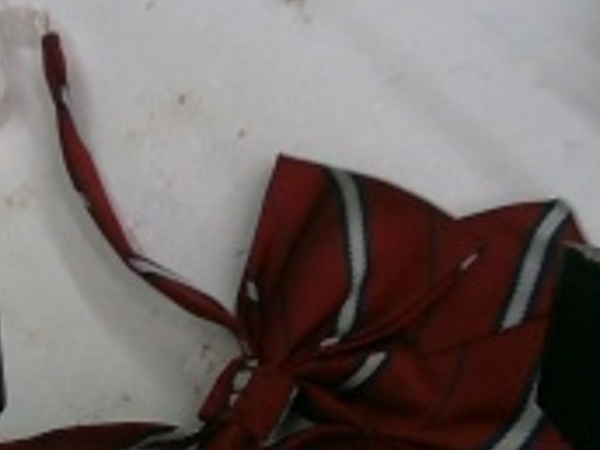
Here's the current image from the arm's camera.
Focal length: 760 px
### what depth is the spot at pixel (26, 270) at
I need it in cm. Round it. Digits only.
18

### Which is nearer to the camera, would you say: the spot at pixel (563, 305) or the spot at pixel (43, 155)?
spot at pixel (563, 305)

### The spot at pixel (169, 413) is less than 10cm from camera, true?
No

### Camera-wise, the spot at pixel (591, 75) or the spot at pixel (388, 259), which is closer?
spot at pixel (388, 259)

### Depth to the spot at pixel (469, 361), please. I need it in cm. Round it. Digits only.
17

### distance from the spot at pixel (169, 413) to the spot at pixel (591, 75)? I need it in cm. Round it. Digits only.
15

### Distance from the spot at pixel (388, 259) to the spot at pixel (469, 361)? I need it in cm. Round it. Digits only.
3

